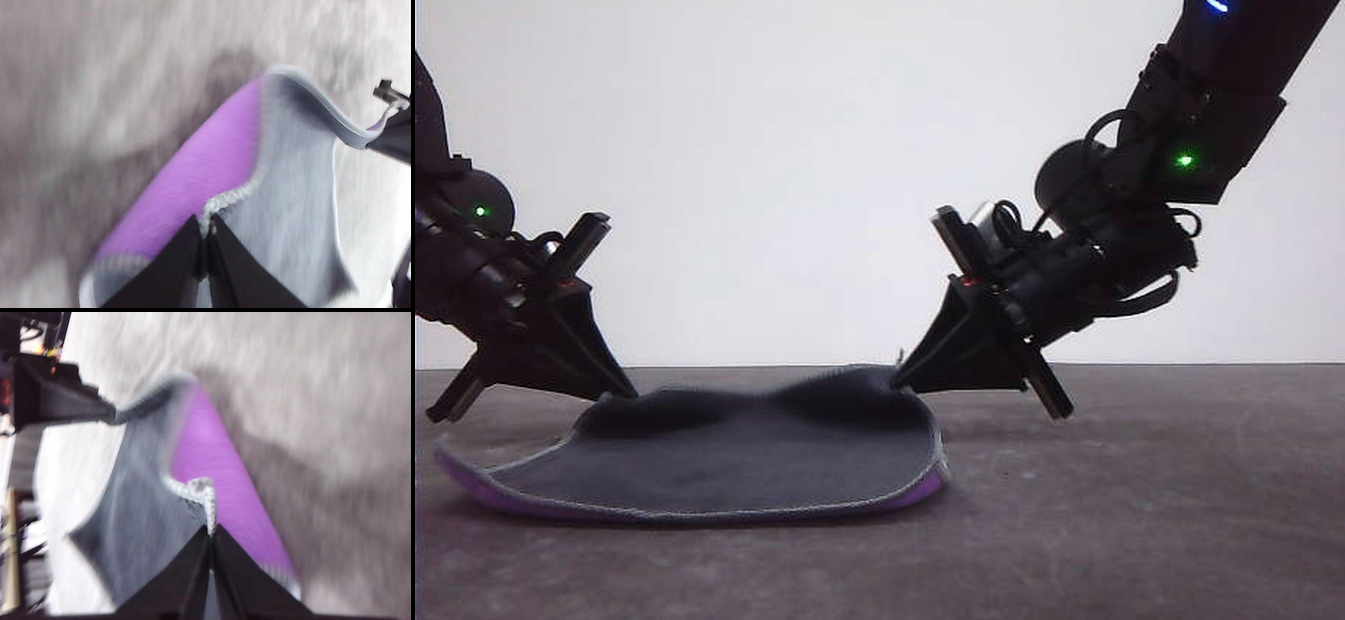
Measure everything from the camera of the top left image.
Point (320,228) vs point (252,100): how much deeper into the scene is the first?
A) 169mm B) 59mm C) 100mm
C) 100mm
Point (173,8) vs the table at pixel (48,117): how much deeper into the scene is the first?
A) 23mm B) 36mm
B) 36mm
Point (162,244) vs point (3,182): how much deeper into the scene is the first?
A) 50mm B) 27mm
B) 27mm
